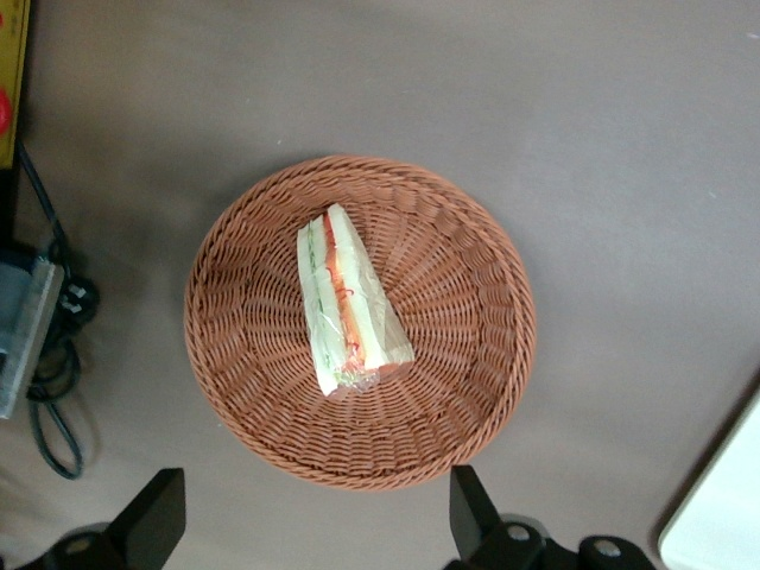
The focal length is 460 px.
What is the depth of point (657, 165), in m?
0.382
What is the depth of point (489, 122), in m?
0.383
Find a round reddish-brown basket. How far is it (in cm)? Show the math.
Location: (449, 270)
Endpoints: (185, 322), (533, 322)
Apparent size = 533 − 185 = 348 px
Physical size ≈ 28.7 cm
Depth = focal length × physical size / apparent size = 460 × 28.7 / 348 = 37.9 cm
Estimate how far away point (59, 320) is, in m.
0.422
